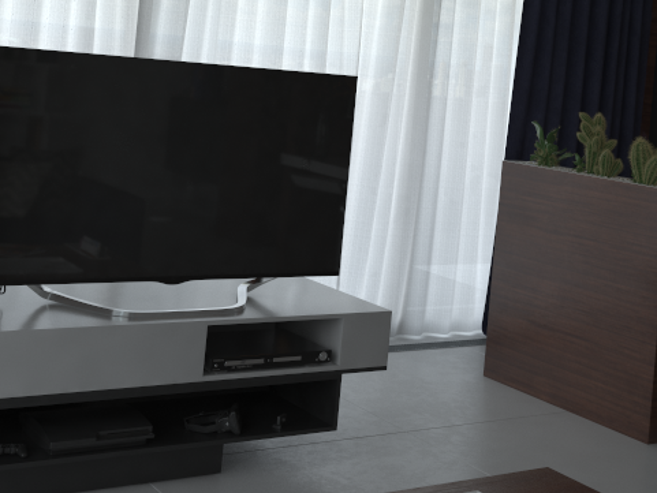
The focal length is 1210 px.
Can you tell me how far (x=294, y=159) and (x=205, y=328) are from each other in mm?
661

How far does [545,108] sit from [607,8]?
2.22 ft

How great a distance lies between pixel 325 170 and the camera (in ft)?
13.9

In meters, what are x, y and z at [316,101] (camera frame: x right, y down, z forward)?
(-0.05, -0.49, 4.17)

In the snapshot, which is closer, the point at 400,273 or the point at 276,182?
the point at 276,182

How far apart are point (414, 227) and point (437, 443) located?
5.84 ft

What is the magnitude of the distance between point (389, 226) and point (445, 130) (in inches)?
22.3

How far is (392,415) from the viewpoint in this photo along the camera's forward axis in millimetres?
4818

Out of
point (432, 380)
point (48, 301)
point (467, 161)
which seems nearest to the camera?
point (48, 301)

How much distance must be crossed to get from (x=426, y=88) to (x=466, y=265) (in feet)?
3.20

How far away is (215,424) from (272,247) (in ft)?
1.93

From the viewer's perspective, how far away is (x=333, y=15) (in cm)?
566

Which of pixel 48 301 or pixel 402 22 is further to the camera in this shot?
pixel 402 22

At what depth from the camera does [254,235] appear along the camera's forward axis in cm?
414

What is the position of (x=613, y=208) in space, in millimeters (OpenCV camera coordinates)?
(1133, -142, 4763)

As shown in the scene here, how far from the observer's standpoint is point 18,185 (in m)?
3.72

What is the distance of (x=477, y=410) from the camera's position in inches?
195

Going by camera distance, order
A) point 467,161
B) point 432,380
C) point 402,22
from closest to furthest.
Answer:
point 432,380 → point 402,22 → point 467,161

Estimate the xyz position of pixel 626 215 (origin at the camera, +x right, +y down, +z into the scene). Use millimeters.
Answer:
(1167, -113, 4704)

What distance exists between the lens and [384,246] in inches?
236

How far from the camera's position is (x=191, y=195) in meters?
4.00

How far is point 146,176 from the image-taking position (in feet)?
12.8
